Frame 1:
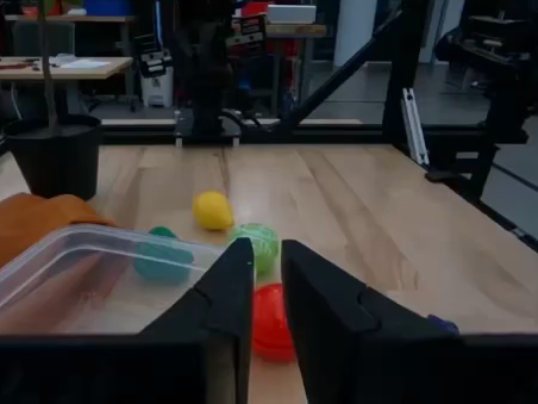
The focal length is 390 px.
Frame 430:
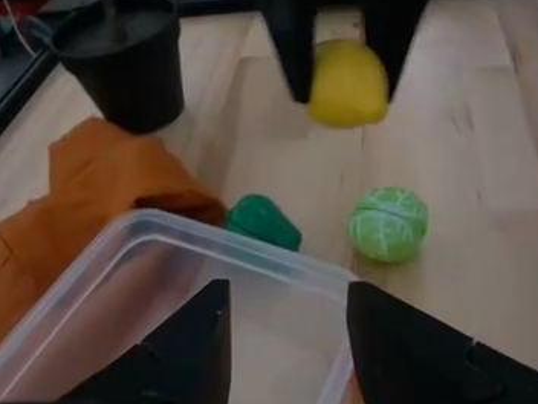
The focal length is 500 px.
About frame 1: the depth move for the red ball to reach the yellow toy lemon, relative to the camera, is farther
